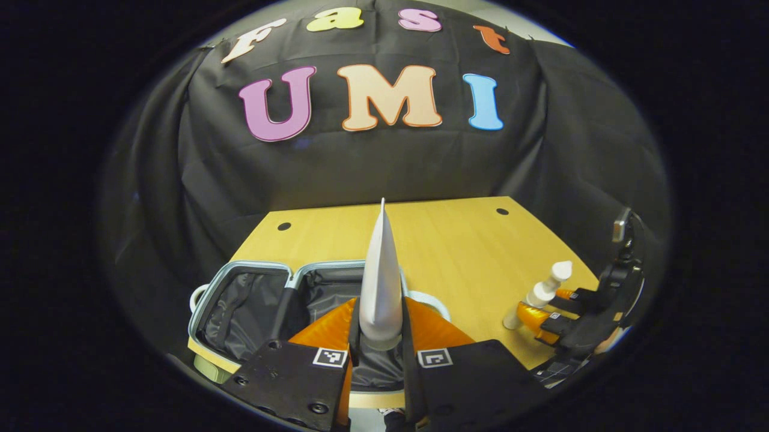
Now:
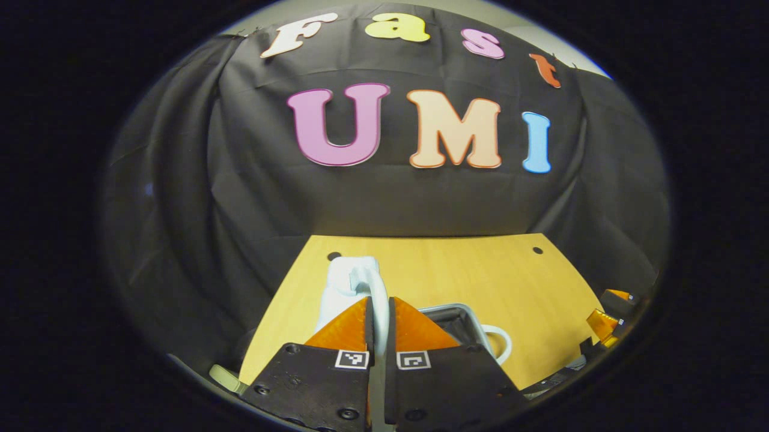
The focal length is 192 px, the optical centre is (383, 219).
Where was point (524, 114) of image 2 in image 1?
[464, 76]
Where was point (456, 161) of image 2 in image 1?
[390, 121]
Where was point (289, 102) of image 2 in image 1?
[240, 94]
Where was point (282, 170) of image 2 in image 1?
[237, 152]
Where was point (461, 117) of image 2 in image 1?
[392, 83]
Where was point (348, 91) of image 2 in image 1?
[284, 76]
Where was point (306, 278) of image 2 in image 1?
[257, 247]
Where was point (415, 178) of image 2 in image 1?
[352, 142]
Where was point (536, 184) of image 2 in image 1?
[488, 142]
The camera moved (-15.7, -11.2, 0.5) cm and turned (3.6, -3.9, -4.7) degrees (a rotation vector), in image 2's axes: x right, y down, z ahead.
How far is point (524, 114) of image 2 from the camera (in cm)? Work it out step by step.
Match in image 1: (464, 76)
Lens distortion: too large to triangulate
Estimated depth: about 49.5 cm
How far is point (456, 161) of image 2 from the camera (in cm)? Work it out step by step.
Match in image 1: (390, 121)
Lens distortion: too large to triangulate
Estimated depth: about 61.9 cm
